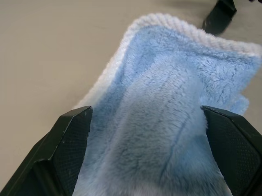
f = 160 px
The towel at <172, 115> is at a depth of 3 inches.
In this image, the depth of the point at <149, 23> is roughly 4 inches.
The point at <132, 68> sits 4 inches from the camera.
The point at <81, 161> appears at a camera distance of 3 inches.
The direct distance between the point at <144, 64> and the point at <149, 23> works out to 1 inch.
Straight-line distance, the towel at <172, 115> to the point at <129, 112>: 1 inch.
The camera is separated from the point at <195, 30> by 4 inches.
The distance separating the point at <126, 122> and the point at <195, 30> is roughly 3 inches.
